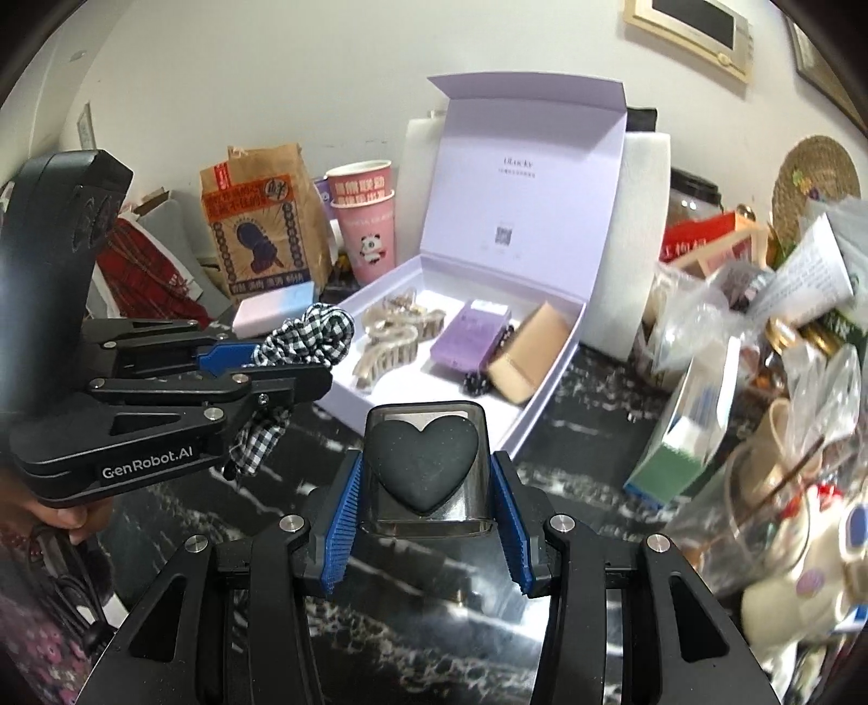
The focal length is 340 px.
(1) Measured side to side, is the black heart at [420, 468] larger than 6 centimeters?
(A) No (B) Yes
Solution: A
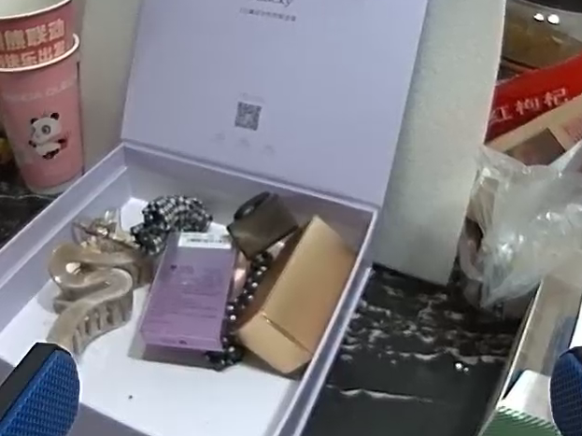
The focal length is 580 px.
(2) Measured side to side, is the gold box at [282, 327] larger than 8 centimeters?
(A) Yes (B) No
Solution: B
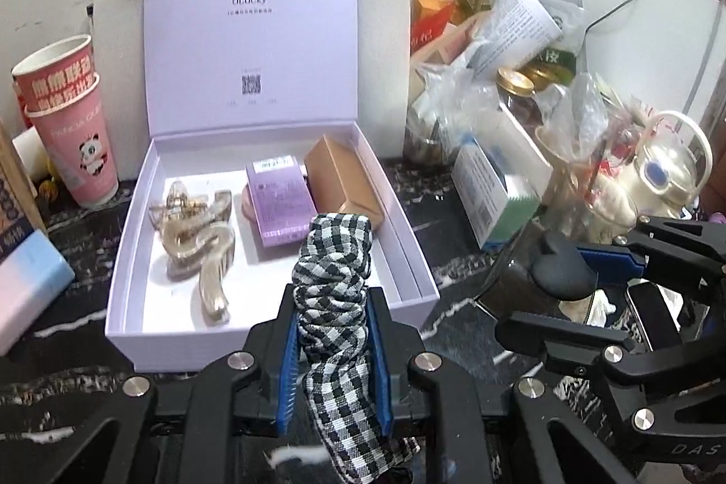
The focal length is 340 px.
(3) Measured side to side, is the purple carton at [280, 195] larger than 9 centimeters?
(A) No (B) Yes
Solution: A
